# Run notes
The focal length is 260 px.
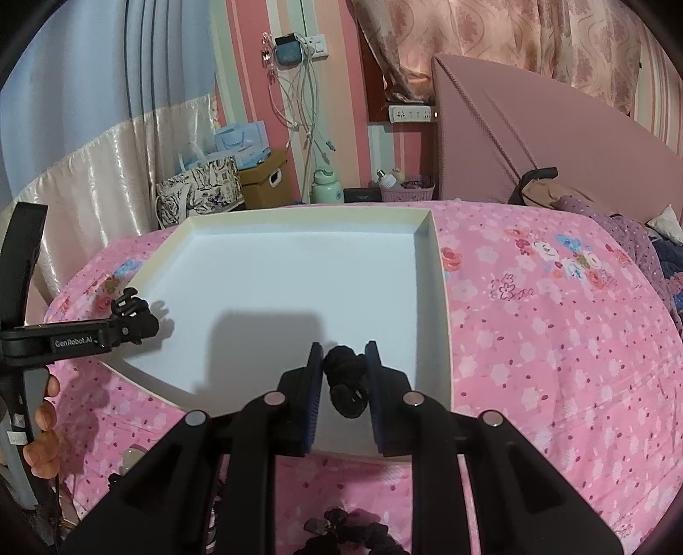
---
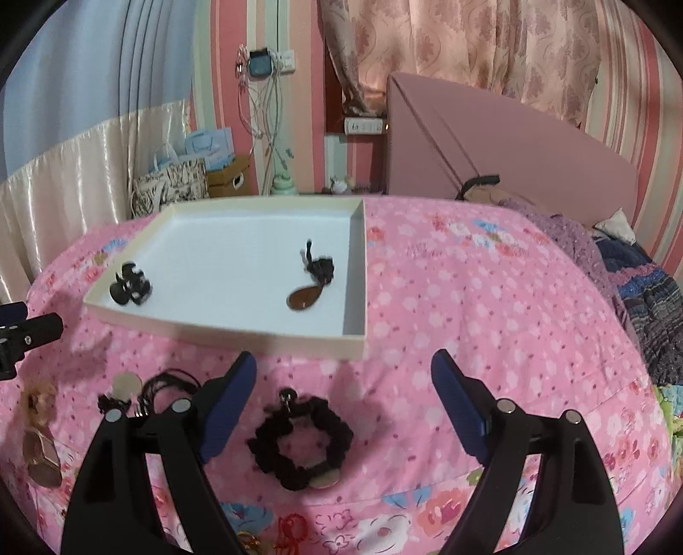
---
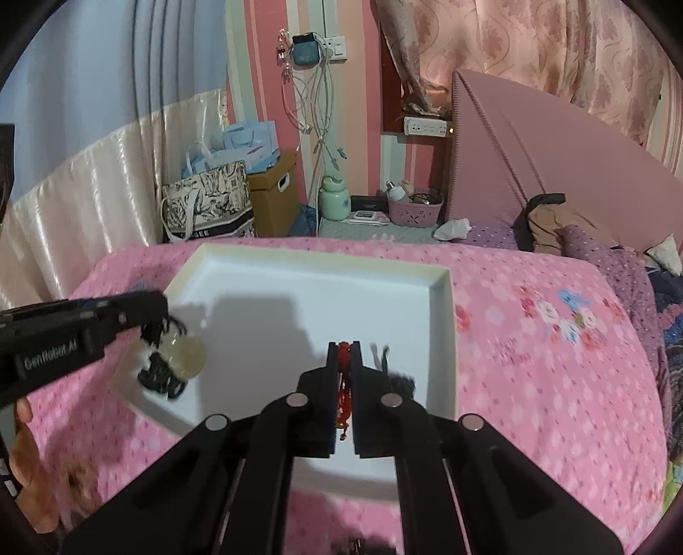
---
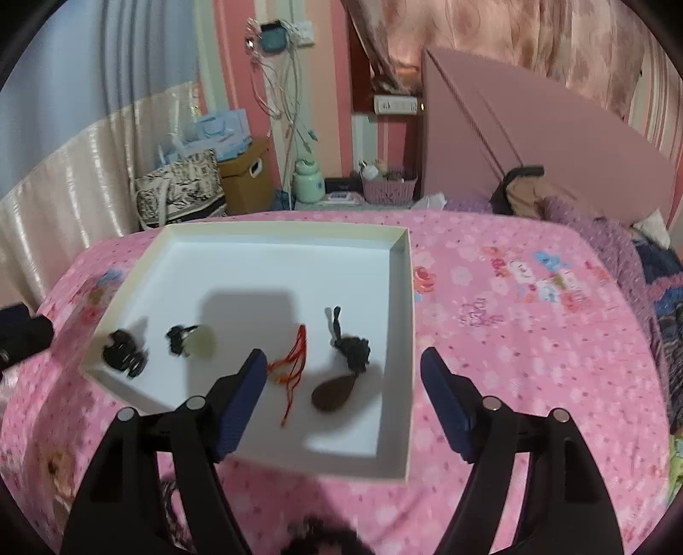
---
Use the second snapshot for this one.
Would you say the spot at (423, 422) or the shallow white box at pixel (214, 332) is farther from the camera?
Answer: the shallow white box at pixel (214, 332)
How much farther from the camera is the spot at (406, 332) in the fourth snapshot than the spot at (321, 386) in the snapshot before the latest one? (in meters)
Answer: 0.117 metres
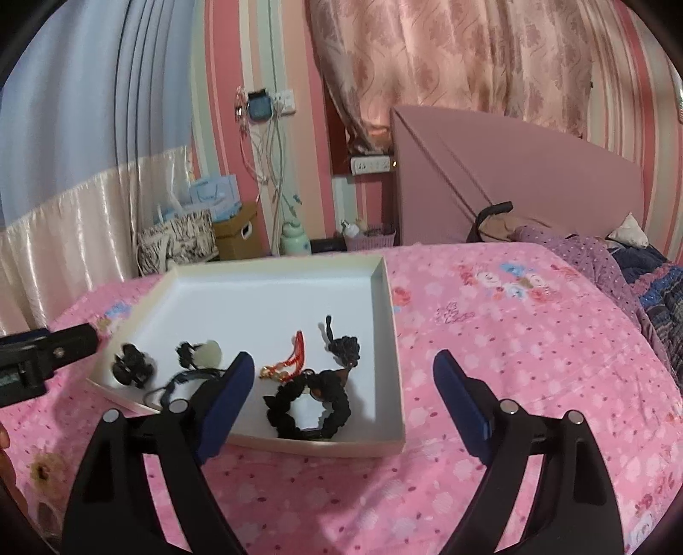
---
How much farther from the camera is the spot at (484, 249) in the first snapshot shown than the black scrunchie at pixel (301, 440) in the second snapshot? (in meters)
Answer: 0.093 metres
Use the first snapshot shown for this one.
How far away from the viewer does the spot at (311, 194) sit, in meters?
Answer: 0.995 metres
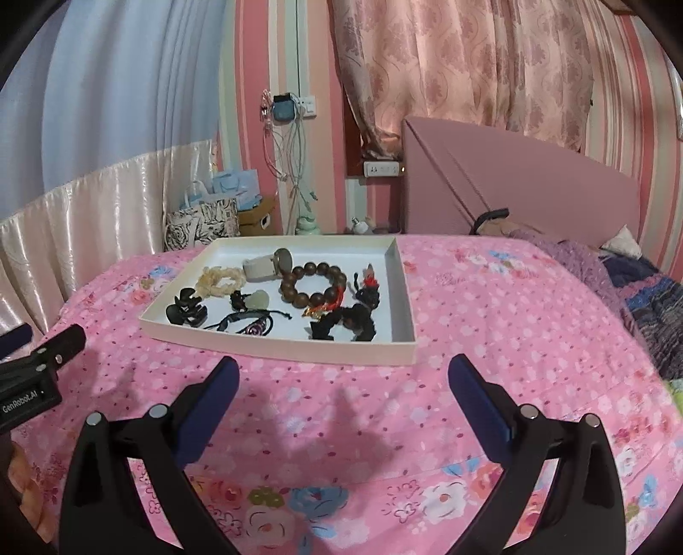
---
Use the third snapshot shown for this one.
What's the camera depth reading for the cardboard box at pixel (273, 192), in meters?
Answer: 0.761 metres
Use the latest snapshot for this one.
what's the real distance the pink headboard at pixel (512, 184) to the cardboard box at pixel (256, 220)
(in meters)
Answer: 1.063 metres
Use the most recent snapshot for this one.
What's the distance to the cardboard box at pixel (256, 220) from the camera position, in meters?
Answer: 0.867 metres
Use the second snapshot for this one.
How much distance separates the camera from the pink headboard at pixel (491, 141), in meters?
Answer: 0.812 metres
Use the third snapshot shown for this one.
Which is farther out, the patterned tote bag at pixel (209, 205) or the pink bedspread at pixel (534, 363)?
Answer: the patterned tote bag
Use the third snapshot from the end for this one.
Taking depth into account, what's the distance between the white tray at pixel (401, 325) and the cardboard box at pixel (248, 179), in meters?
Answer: 0.716 metres
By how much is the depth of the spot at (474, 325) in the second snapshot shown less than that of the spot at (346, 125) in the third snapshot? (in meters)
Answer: 0.564 metres
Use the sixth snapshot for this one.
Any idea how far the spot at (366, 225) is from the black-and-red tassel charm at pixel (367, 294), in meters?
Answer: 0.789 metres
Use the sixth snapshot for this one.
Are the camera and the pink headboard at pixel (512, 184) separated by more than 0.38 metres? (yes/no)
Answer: yes
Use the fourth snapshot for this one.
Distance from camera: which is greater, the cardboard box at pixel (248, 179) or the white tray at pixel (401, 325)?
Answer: the cardboard box
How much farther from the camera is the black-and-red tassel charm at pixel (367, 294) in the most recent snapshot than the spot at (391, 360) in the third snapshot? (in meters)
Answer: 0.078 metres
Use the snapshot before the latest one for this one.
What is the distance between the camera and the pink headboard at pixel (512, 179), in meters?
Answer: 0.830 metres
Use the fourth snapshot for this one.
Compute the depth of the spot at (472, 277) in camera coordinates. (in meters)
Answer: 0.252 metres
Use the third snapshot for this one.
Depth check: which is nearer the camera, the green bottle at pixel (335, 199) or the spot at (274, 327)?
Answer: the spot at (274, 327)
